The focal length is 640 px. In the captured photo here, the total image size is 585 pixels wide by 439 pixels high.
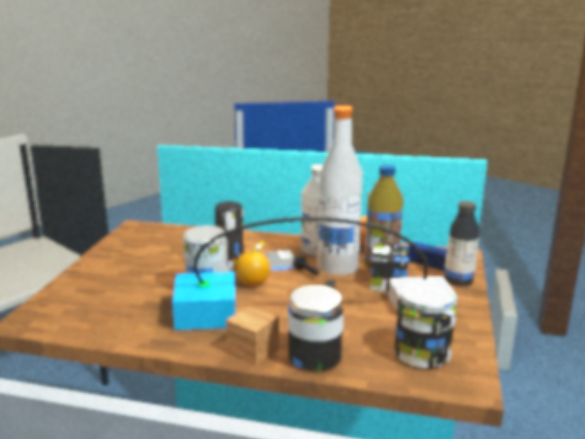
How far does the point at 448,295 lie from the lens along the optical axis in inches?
35.47

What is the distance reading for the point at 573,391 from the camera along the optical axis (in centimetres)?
227.2

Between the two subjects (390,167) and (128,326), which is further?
(390,167)

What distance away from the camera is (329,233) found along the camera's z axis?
117.4cm

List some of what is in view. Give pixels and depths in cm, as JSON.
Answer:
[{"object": "jar", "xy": [425, 324], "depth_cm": 88.6}, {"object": "bottle", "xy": [383, 212], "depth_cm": 117.4}]

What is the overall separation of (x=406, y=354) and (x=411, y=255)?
356 millimetres

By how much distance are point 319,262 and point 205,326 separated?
0.974 ft

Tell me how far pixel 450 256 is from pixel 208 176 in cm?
70.6

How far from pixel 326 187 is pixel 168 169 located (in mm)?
631

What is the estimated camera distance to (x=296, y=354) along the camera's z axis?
0.900 meters

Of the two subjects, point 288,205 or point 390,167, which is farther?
point 288,205

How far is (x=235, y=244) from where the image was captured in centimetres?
115.9

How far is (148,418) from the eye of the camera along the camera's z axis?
0.587m

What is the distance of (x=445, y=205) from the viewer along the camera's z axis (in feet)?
5.027

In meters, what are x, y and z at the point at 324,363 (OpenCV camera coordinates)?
(0.044, 0.200, 0.894)

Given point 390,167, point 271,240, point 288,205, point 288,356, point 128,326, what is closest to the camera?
point 288,356

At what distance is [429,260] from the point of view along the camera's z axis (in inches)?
48.25

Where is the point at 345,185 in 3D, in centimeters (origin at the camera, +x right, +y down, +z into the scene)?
(9.2, -5.8, 113.7)
